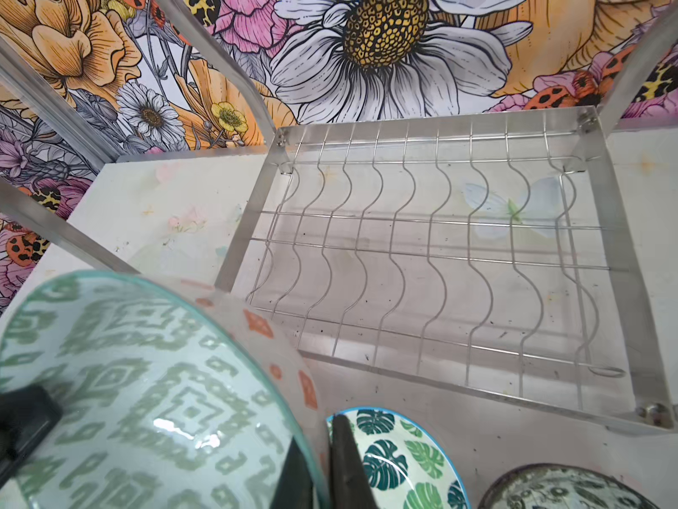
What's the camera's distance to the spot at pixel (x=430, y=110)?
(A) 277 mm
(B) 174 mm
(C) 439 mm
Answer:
C
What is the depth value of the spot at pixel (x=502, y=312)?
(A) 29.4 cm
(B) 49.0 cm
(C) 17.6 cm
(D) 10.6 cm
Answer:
A
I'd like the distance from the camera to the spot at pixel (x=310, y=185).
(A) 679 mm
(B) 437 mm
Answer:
B
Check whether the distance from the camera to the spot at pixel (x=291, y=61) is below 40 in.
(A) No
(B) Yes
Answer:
B
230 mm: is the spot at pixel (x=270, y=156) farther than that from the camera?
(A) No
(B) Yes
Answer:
B
